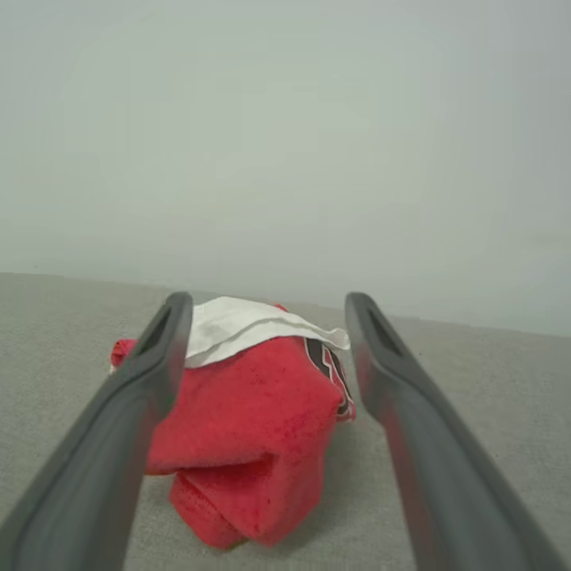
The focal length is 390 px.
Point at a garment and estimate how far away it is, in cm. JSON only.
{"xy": [240, 438], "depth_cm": 18.9}
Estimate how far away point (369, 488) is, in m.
0.238
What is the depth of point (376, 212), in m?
0.571
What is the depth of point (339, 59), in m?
0.514
